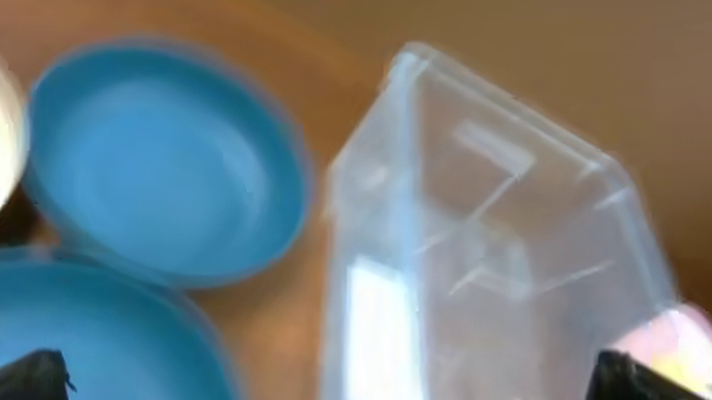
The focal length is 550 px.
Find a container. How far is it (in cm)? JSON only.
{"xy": [500, 273], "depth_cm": 55.3}
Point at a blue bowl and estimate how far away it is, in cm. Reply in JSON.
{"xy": [168, 181], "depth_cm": 41.0}
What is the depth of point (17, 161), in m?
0.299
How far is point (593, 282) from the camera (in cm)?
50.3
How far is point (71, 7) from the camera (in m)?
0.454
